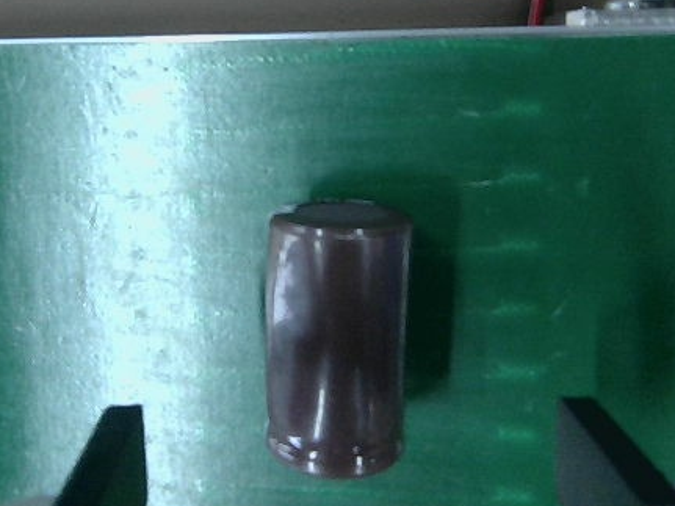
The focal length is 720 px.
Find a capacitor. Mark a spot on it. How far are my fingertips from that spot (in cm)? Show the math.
Where the fingertips would meet: at (346, 420), depth ≈ 16.0 cm
Capacitor: at (339, 259), depth ≈ 14.7 cm
Forward = object depth - fingertip depth = 14.7 - 16.0 = -1.3 cm
Right of the fingertips ≈ -0.2 cm
Down from the fingertips ≈ -3.8 cm
Straight-line distance = sqrt(forward^2 + right^2 + down^2) = sqrt((-1.3)^2 + (-0.2)^2 + (-3.8)^2) = 4.0 cm
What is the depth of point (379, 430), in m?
0.154
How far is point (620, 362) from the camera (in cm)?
16.1
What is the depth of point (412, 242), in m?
0.168
